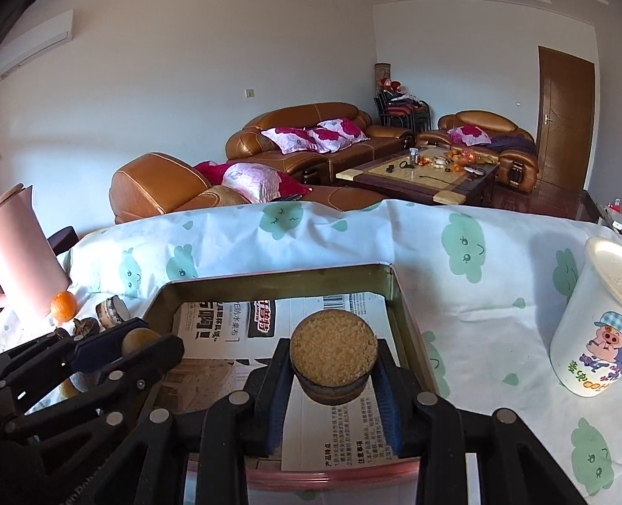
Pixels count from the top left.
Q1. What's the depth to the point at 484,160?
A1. About 176.6 cm.

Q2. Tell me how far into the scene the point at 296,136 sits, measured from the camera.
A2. About 225.6 cm.

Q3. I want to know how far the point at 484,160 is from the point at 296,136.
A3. About 160.5 cm.

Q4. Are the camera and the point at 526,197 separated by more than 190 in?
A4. No.

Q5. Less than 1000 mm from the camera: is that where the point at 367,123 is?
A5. No.

